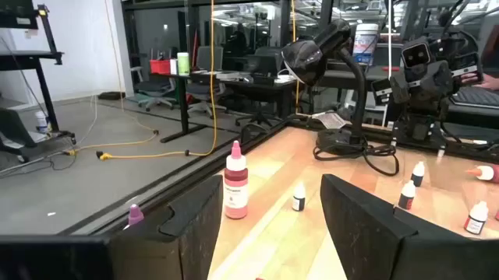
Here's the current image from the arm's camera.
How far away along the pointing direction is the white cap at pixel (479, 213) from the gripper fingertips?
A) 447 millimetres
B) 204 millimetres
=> B) 204 millimetres
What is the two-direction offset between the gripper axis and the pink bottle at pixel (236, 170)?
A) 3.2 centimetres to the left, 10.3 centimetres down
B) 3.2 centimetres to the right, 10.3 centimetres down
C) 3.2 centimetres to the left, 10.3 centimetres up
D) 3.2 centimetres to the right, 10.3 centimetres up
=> A) 3.2 centimetres to the left, 10.3 centimetres down
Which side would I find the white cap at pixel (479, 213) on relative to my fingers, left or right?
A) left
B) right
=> B) right
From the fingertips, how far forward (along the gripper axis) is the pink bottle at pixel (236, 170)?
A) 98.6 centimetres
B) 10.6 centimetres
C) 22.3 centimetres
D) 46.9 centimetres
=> C) 22.3 centimetres
